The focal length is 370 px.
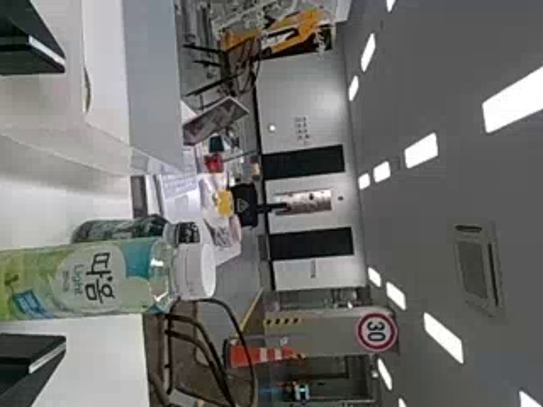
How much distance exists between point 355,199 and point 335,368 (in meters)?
3.15

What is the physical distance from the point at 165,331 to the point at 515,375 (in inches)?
108.23

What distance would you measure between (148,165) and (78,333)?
0.21 meters

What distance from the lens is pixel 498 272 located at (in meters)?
3.05

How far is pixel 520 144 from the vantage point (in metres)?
2.74

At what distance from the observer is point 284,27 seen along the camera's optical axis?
5.82 meters

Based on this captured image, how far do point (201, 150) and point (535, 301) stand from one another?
8.412 feet

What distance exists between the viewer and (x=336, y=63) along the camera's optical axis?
724.0 centimetres

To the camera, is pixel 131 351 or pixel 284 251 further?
pixel 284 251

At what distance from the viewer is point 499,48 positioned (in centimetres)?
293.2

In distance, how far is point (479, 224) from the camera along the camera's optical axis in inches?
130.03

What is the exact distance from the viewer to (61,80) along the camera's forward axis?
0.28 m

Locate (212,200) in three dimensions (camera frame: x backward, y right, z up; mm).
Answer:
(-1450, -236, 10)

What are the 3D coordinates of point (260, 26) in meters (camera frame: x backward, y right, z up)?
(-4.488, -0.146, 2.174)

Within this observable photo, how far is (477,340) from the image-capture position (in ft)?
11.15

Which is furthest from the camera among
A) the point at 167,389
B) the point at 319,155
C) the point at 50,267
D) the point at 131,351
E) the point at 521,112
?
the point at 319,155

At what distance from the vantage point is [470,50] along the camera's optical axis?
3309mm

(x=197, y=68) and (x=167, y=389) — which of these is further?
(x=197, y=68)

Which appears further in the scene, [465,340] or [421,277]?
[421,277]

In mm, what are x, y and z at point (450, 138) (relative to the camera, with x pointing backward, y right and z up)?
(-3726, 1729, 638)

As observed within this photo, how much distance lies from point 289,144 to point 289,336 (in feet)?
11.75

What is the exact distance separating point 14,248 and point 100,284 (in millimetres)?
126

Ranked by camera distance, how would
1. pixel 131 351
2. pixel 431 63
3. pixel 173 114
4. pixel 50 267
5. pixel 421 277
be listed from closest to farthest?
pixel 50 267
pixel 131 351
pixel 173 114
pixel 431 63
pixel 421 277
